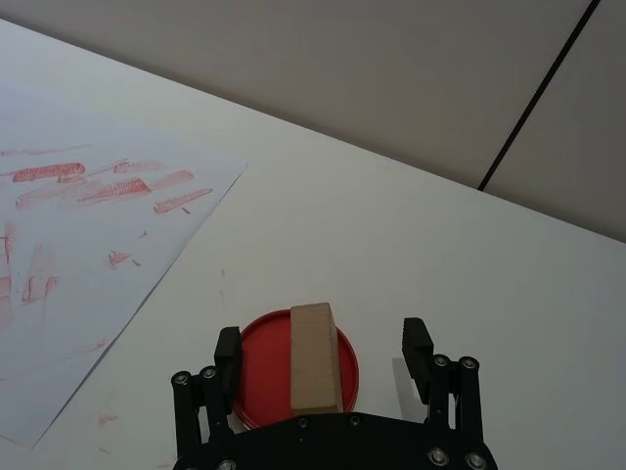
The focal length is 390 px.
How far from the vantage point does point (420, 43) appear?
0.981ft

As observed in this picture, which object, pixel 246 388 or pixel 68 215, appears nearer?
pixel 246 388

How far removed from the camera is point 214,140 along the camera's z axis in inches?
12.28

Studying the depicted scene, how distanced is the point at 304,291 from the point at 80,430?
137 mm

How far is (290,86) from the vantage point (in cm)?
35.7

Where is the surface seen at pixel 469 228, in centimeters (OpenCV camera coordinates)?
(12.1, -0.5, 30.1)

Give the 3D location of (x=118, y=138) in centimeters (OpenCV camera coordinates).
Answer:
(-15.1, -7.4, 29.4)

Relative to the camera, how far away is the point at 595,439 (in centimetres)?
22.0

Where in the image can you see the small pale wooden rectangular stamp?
(315, 356)

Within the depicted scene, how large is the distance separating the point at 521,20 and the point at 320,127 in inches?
7.11

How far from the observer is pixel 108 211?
0.254 meters

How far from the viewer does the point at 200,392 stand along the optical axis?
0.148 m

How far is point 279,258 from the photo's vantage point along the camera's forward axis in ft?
0.848

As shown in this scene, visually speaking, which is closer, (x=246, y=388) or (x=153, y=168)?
(x=246, y=388)

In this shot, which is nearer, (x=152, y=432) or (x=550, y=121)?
(x=152, y=432)

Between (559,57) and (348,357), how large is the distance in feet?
0.850

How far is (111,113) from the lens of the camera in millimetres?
311

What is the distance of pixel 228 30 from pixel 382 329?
29.0 cm
